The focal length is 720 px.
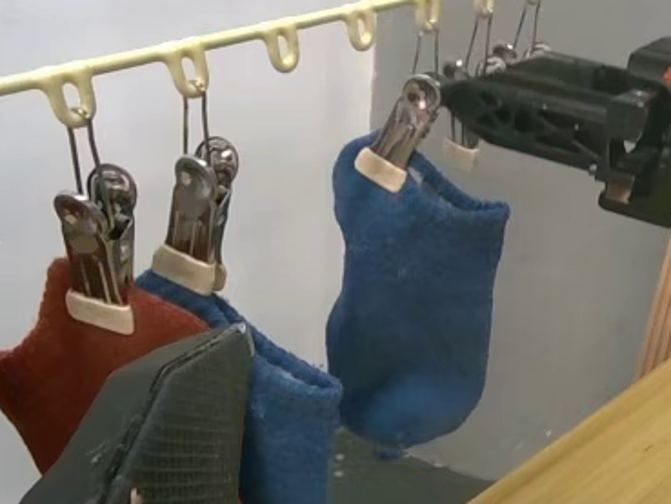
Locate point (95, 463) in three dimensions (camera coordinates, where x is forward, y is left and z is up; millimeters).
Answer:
(70, 22, -20)

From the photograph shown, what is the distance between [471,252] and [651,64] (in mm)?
91

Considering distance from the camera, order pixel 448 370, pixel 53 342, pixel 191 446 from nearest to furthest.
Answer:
1. pixel 191 446
2. pixel 53 342
3. pixel 448 370

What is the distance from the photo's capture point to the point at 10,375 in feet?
0.709

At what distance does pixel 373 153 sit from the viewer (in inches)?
10.41

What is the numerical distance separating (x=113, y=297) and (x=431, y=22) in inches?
5.19

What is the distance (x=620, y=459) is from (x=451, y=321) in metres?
0.230

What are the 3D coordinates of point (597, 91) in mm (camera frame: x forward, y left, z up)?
(230, -87, 53)

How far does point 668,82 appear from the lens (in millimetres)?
220

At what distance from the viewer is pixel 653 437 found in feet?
1.491

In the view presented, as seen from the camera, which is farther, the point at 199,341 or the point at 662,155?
the point at 662,155

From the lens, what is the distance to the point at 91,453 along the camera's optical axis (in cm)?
7.2

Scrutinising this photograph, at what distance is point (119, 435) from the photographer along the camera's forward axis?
0.240 ft

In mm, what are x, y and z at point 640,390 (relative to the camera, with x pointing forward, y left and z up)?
(502, -226, -102)

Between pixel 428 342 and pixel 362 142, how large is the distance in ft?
0.278

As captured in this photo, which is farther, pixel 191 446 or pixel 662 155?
pixel 662 155

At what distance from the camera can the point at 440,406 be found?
30.5 cm

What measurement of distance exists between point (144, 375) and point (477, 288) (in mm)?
209

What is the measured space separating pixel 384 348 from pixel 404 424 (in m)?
0.039

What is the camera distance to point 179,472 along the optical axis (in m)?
0.079

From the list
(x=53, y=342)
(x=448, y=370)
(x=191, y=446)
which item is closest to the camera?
(x=191, y=446)

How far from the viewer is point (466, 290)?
0.277 meters

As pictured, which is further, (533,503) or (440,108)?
(533,503)
